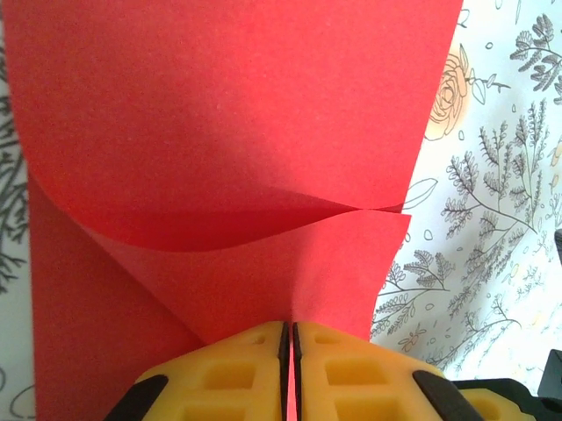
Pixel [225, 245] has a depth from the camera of 7.4 cm.
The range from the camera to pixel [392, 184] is 10.2 cm.
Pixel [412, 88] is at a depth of 9.5 cm.
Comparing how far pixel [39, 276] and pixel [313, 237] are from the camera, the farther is pixel [313, 237].
